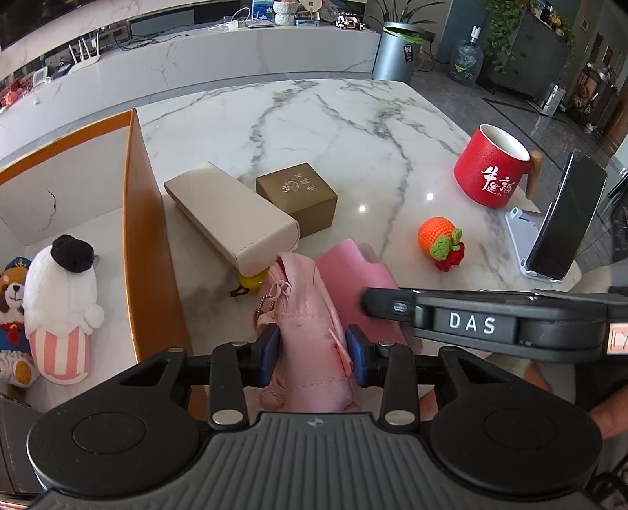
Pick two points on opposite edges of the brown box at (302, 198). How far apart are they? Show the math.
Physical size ~ 7.6 cm
Edges: (276, 171), (330, 226)
Size in the image = sqrt((330 - 276)**2 + (226 - 171)**2) = 77 px
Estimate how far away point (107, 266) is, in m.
0.24
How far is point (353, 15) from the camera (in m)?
1.36
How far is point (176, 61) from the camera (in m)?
1.18
